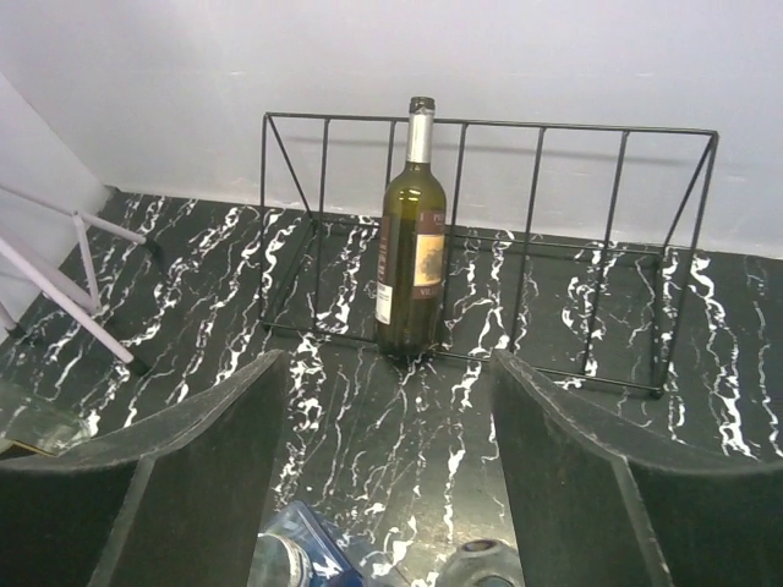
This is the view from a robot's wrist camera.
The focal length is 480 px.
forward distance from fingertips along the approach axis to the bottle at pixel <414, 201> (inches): 13.5
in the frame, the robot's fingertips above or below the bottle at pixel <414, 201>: below
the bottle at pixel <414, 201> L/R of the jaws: right
